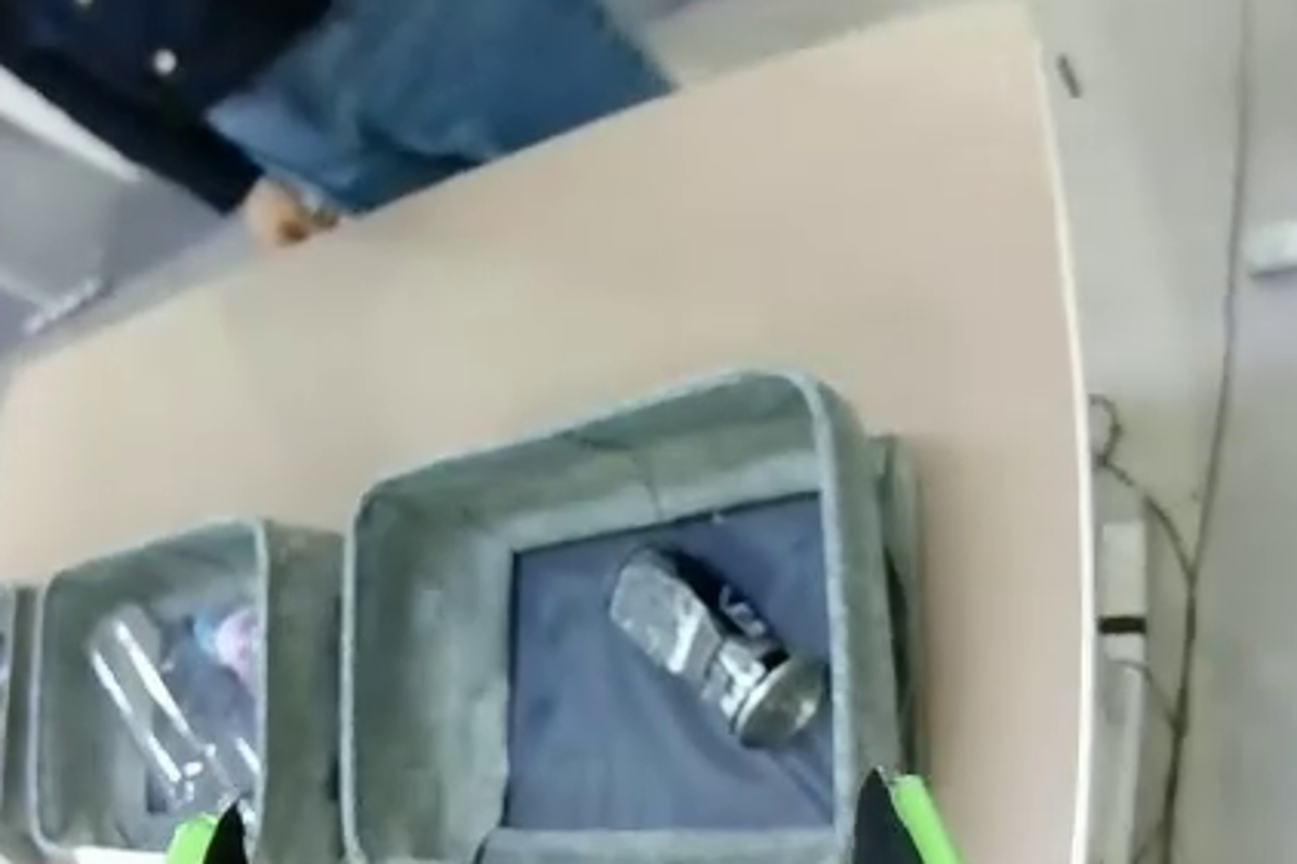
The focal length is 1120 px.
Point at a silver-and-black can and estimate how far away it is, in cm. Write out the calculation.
Position in the image: (674, 604)
Edges: (628, 564), (804, 723)
Size in pixels = √((804 − 628)² + (723 − 564)²) = 237 px
Actual size ≈ 11.6 cm
Depth = focal length × actual size ÷ size in pixels = 1120 × 11.6 ÷ 237 = 54.8 cm
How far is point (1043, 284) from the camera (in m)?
0.50
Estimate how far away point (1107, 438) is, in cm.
125.3
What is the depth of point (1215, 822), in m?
1.04
